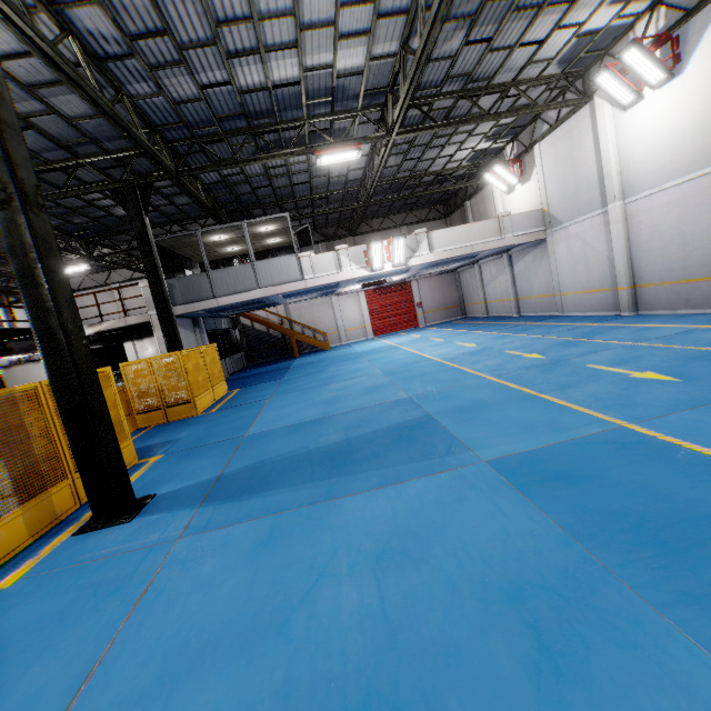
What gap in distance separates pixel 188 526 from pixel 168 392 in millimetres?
8444

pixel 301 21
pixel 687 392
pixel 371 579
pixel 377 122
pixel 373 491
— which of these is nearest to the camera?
pixel 371 579

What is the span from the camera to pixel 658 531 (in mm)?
2916

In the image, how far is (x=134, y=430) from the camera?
11.8 m

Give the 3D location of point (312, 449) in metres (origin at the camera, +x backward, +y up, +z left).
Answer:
(-6.50, -1.72, 0.78)

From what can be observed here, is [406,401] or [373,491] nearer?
[373,491]

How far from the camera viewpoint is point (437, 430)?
611 centimetres

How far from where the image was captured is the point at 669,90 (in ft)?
34.2

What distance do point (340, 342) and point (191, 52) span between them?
827 inches

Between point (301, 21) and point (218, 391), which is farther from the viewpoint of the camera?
point (218, 391)

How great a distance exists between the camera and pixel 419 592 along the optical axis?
282cm

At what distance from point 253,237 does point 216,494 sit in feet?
51.1

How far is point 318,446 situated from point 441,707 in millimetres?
4756

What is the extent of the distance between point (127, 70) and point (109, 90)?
0.94 metres

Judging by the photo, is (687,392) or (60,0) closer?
(687,392)

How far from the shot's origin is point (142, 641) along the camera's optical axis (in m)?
2.93

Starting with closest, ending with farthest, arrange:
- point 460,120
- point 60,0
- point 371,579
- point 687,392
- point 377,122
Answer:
1. point 371,579
2. point 687,392
3. point 60,0
4. point 460,120
5. point 377,122

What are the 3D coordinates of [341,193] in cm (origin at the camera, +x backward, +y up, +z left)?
(-2086, 948, 81)

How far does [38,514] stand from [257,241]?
53.8 ft

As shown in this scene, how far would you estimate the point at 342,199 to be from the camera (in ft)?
71.1

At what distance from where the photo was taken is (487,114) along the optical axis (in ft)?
42.1

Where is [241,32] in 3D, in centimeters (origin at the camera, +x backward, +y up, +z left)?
(-833, 756, 267)

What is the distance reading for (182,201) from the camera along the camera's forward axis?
56.1 ft
